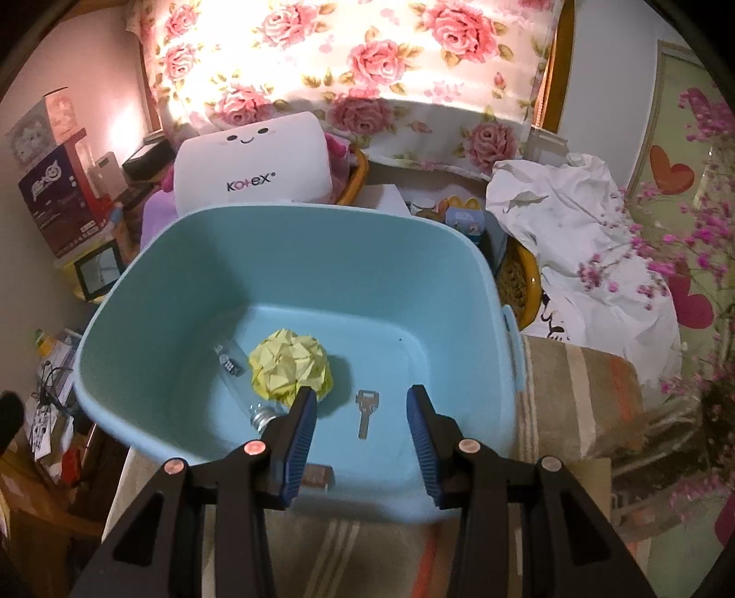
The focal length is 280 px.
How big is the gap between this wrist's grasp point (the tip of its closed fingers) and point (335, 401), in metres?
0.176

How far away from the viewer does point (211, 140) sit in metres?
0.509

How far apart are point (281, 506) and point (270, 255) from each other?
0.946 feet

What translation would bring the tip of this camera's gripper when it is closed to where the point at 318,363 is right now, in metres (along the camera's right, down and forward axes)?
(-0.043, 0.005, 0.132)

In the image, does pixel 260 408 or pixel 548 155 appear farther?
pixel 548 155

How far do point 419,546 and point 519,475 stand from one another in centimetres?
22.0

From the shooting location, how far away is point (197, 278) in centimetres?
29.7

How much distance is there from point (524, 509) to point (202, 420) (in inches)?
12.22

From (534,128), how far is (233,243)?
0.888 metres

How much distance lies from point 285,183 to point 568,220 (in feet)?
2.209

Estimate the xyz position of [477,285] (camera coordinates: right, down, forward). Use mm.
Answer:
(93, -27, 216)

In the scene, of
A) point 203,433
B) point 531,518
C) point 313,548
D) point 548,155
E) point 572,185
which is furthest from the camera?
point 548,155

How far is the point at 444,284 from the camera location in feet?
0.890

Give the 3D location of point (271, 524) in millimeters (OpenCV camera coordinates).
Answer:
(-89, 201, 213)

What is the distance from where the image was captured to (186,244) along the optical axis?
267 millimetres

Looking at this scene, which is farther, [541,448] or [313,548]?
[541,448]

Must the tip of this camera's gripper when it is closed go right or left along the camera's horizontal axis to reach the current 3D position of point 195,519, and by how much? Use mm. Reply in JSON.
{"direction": "left", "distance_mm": 48}

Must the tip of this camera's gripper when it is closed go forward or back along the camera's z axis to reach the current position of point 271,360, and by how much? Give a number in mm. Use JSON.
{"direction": "forward", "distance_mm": 114}

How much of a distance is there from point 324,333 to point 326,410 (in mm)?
102

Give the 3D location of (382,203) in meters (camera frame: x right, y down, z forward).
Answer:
(0.055, -0.313, 0.721)

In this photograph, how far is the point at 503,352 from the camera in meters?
0.165

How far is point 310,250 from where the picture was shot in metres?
0.299

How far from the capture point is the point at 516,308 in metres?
0.609

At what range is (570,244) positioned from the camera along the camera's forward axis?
514mm

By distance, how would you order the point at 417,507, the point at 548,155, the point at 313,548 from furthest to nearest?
1. the point at 548,155
2. the point at 313,548
3. the point at 417,507

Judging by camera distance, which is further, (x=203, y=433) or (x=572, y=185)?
(x=572, y=185)

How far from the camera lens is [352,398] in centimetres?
29.8
